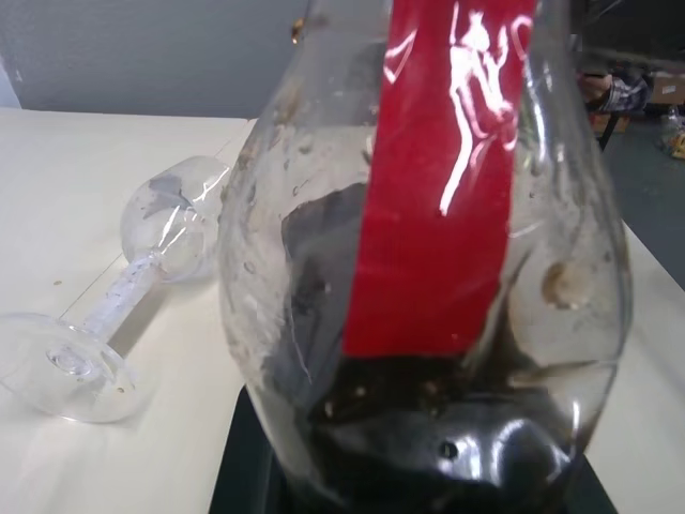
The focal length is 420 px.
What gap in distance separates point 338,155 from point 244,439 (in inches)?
2.22

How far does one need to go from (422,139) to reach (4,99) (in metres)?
0.830

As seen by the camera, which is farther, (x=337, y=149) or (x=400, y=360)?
(x=337, y=149)

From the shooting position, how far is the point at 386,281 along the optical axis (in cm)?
7.0

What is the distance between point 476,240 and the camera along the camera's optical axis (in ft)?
0.225

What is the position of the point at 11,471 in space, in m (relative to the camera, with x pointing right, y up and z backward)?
(-0.143, -0.091, -0.179)

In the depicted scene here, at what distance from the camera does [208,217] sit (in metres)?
0.266

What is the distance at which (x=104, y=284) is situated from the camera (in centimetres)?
27.7

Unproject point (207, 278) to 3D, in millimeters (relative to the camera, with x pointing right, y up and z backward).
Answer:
(-90, -13, -278)

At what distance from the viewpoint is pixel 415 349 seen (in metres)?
0.069

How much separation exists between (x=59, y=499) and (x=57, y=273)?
17.1 centimetres

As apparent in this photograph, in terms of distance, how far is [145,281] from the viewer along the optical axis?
22.5 cm

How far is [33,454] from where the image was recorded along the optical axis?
185 millimetres

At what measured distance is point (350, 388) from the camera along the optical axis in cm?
6.5

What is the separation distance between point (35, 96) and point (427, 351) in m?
0.800

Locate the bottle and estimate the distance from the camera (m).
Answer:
(428,269), 0.069 m

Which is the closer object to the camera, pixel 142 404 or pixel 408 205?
pixel 408 205
